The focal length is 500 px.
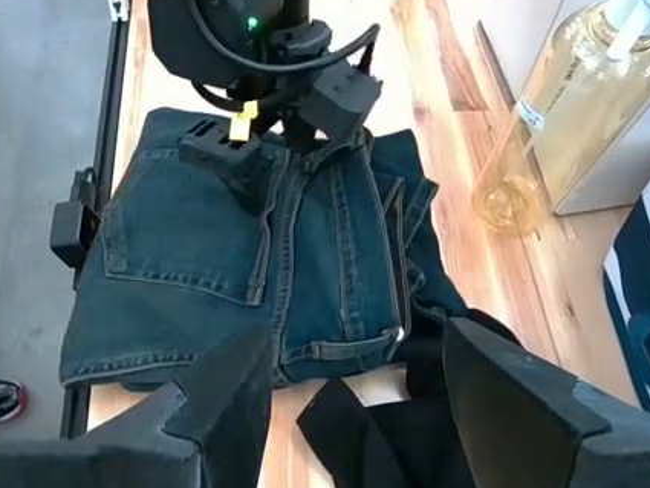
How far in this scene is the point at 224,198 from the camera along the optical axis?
431mm

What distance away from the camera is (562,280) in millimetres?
468

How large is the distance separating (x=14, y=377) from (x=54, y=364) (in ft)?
0.34

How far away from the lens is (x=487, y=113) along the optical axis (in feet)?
1.84

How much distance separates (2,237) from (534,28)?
60.17 inches

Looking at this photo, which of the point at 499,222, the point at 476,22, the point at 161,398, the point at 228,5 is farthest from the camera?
the point at 476,22

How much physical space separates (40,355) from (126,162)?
1011 mm

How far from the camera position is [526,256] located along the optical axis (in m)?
0.48

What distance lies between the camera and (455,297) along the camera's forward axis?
0.41 metres

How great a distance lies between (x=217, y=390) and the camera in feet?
0.23

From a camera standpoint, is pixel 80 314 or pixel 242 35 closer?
pixel 242 35

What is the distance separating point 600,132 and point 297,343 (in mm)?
279

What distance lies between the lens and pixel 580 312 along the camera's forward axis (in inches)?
17.84

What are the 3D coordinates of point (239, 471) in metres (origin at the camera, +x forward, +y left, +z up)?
(0.075, 0.013, -0.035)

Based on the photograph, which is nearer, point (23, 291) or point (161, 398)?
point (161, 398)

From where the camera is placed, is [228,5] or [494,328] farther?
[494,328]

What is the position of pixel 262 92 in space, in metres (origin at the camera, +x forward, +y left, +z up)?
(0.330, 0.042, 0.101)

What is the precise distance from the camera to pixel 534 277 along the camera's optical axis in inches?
18.41

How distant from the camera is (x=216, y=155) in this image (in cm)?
36.0

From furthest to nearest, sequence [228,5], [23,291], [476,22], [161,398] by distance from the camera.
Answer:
[23,291] > [476,22] > [228,5] > [161,398]

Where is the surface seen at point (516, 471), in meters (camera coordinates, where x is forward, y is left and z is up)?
(0.073, -0.028, -0.034)

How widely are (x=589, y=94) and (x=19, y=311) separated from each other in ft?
4.83

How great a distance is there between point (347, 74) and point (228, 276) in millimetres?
183
